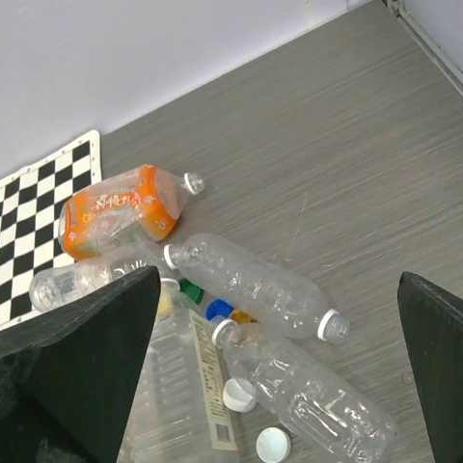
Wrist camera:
Query: What gripper opening do I need for the bottle @ (277,296)?
Result: about 2.3 inches
Query: Quick one: the white cap @ (274,439) or the blue cap @ (220,309), which is farther out from the camera?
Result: the blue cap
